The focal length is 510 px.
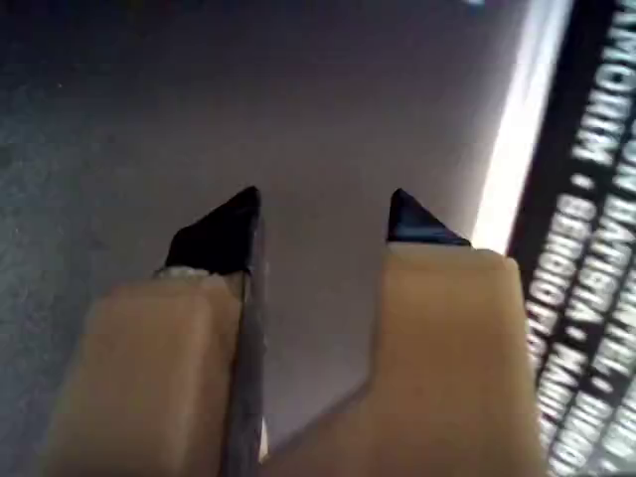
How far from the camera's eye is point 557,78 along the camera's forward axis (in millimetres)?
495
